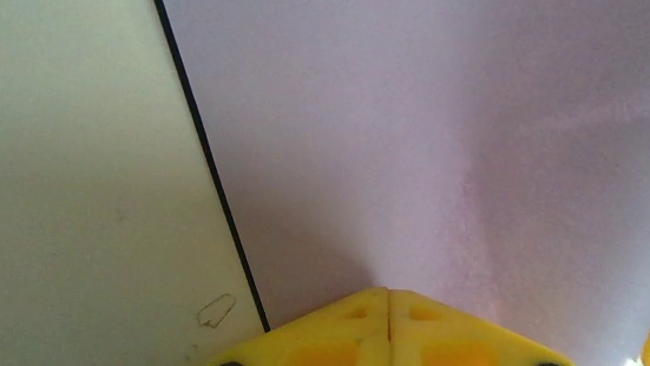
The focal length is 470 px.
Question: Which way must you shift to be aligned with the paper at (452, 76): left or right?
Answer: right

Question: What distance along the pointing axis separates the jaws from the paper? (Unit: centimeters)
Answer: 3.3 centimetres

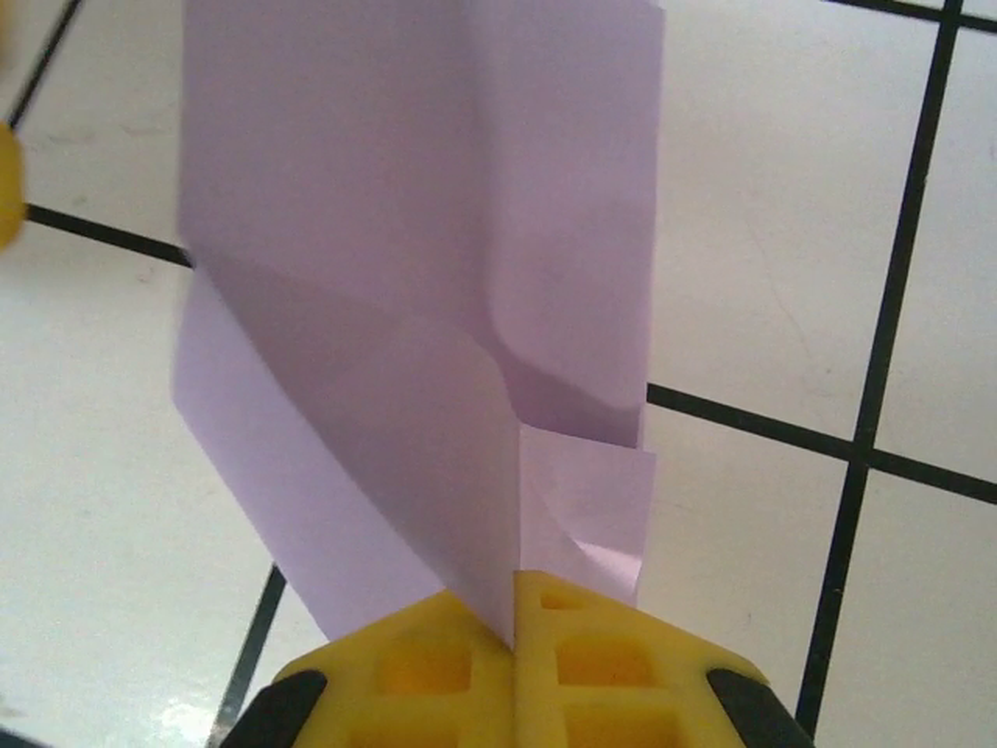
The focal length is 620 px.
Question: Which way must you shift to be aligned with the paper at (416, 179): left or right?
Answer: left

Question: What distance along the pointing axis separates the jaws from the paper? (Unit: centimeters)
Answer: 7.0 centimetres

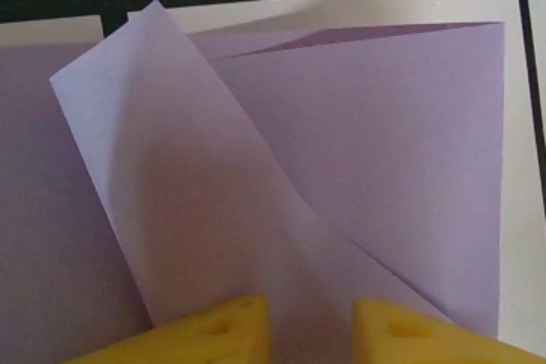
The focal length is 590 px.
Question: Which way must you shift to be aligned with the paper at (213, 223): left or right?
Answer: left

